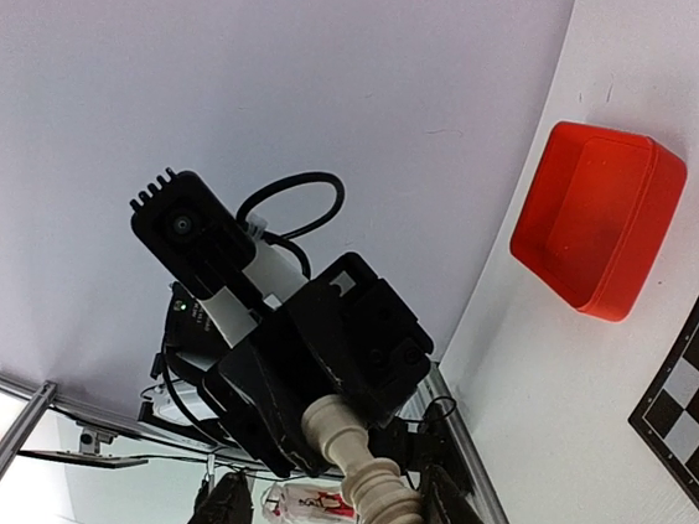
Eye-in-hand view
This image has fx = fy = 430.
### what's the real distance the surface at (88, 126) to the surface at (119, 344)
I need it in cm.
~38.3cm

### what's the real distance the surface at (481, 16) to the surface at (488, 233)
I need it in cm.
~35.2cm

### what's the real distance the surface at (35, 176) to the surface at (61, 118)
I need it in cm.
~11.0cm

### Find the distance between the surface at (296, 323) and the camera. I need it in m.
~0.156m

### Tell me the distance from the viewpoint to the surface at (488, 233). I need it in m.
~0.685m

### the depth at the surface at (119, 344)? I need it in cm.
~68.1cm

